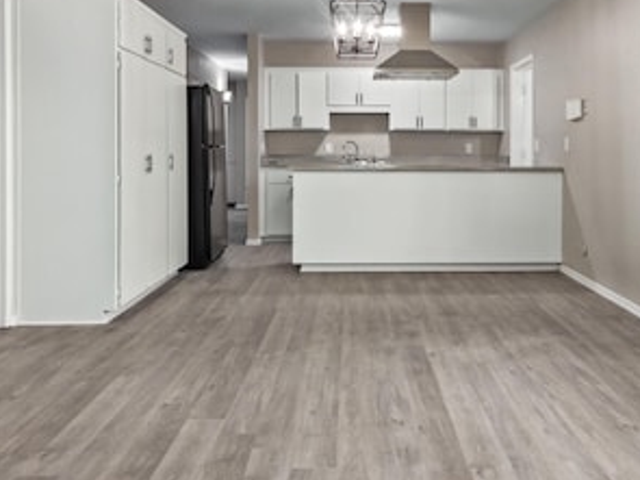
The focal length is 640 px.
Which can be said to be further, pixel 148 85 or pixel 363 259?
pixel 363 259

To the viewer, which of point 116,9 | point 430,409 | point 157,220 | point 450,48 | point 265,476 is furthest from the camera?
point 450,48

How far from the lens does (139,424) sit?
269 cm

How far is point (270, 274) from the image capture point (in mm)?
5746

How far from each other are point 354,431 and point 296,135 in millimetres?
5945

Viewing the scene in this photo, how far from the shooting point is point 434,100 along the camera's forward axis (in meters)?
7.73

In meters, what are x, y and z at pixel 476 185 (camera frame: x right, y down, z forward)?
(1.37, -0.48, 5.48)

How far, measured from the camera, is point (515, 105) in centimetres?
747

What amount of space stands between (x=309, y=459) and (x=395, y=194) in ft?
11.4

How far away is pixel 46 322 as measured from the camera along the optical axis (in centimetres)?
420

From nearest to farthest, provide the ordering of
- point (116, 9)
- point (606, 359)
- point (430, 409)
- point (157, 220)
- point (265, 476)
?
point (265, 476) < point (430, 409) < point (606, 359) < point (116, 9) < point (157, 220)

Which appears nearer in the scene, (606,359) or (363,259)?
(606,359)

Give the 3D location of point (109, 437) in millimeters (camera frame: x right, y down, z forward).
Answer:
(-770, 714, 2586)

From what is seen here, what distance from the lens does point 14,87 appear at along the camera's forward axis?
3966mm

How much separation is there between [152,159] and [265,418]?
2639 mm

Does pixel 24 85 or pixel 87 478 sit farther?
pixel 24 85

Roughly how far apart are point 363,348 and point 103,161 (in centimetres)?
196

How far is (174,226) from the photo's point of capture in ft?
17.7

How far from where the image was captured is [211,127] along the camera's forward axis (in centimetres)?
601

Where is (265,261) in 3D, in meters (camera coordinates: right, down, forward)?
(-0.51, 0.18, 6.41)

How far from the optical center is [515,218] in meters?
5.51

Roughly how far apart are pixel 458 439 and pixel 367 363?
93 cm

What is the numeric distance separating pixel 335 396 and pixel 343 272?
282 centimetres
